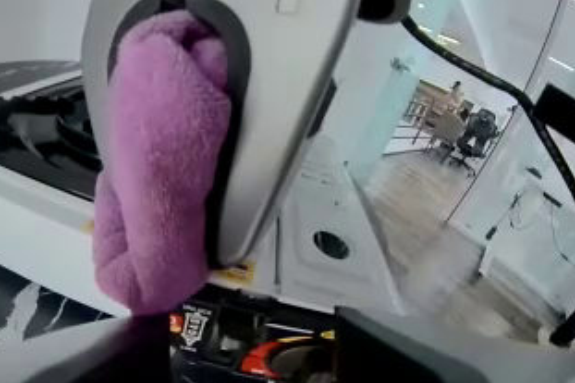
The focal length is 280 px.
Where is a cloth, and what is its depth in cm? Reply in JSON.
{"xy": [161, 167], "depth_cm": 7.5}
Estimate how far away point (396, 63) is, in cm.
173.4
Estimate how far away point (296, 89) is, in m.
0.08
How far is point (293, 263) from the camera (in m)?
0.13
